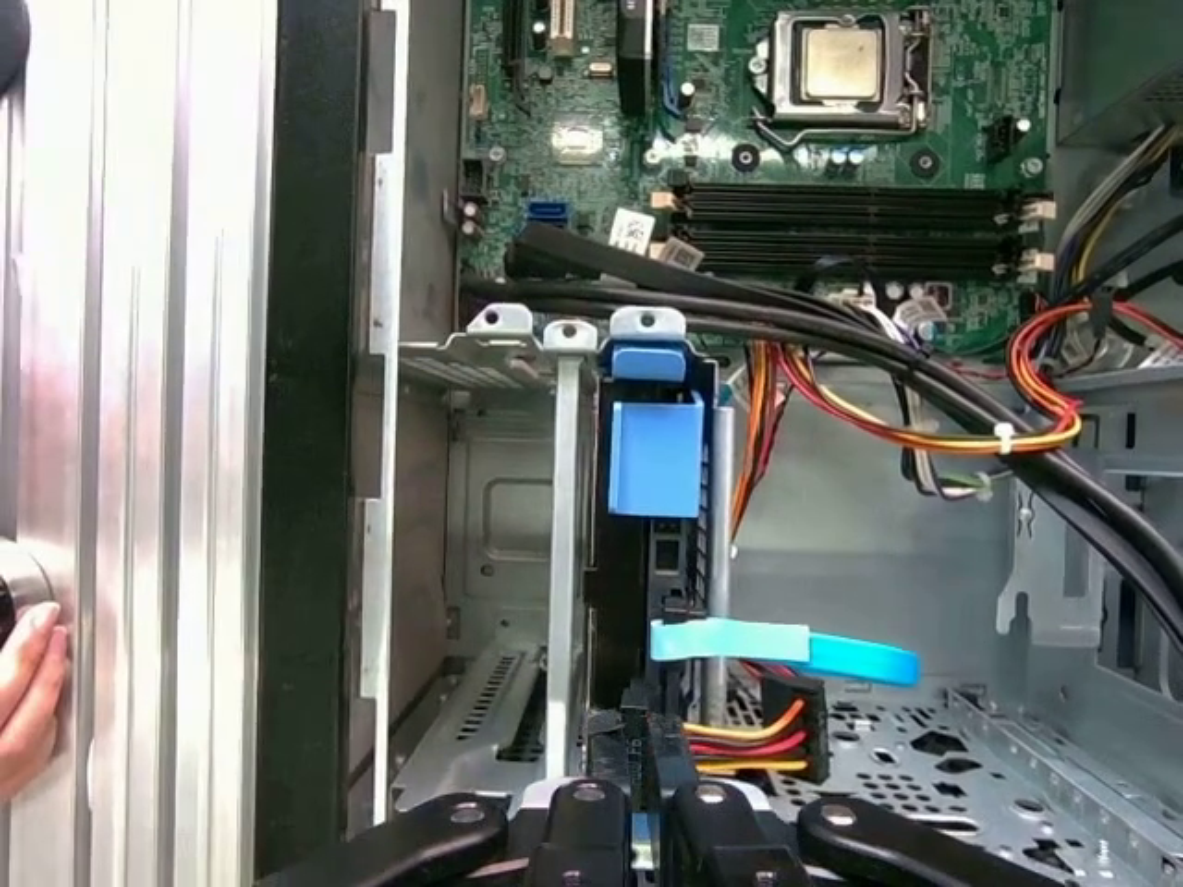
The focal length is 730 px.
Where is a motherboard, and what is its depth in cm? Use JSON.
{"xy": [762, 139], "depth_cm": 30.6}
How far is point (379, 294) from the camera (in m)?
0.16
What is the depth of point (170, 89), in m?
0.34
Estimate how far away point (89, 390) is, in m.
0.34
